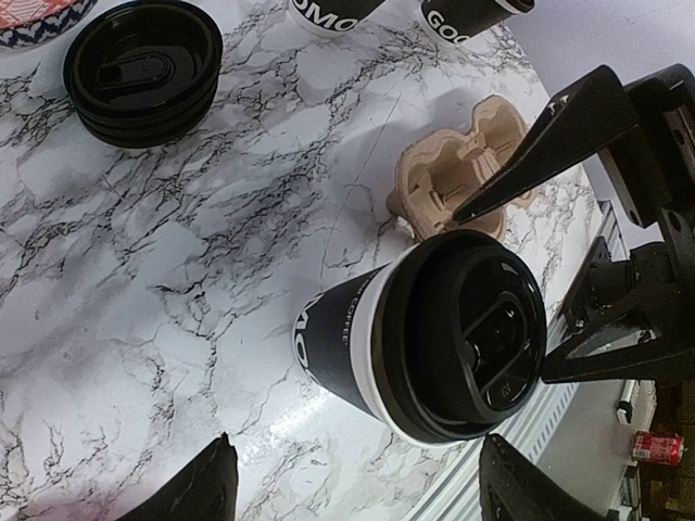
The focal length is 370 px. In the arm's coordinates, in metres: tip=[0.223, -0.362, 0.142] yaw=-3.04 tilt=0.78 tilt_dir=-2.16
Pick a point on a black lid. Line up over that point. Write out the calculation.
Black lid: at (141, 70)
Where the gripper would land: (240, 386)
Gap right in the picture ≈ -0.077 m
Gap up in the picture ≈ 0.176 m
Picture right, in the arm's axes = (cos(yaw), sin(yaw)) = (cos(-3.04), sin(-3.04)) = (-0.995, -0.101)
Picture up, in the arm's axes = (-sin(yaw), cos(yaw)) = (0.101, -0.995)
Move = gap right × picture right + gap up × picture up = -0.077 × (-0.995, -0.101) + 0.176 × (0.101, -0.995) = (0.094, -0.167) m
Target = tip + move = (0.223, -0.362) + (0.094, -0.167) = (0.317, -0.529) m
Length of the move = √(0.094² + (-0.167)²) = 0.192 m
Lined up to begin with (within 0.02 m)? 0.192 ≥ 0.02, so no
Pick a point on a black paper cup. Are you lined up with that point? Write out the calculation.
Black paper cup: at (329, 18)
Where the gripper would land: (240, 386)
Gap right in the picture ≈ 0.045 m
Gap up in the picture ≈ 0.268 m
Picture right, in the arm's axes = (cos(yaw), sin(yaw)) = (cos(-3.04), sin(-3.04)) = (-0.995, -0.101)
Picture up, in the arm's axes = (-sin(yaw), cos(yaw)) = (0.101, -0.995)
Move = gap right × picture right + gap up × picture up = 0.045 × (-0.995, -0.101) + 0.268 × (0.101, -0.995) = (-0.018, -0.271) m
Target = tip + move = (0.223, -0.362) + (-0.018, -0.271) = (0.205, -0.633) m
Length of the move = √((-0.018)² + (-0.271)²) = 0.272 m
Lined up (within 0.02 m)? 0.272 ≥ 0.02, so no
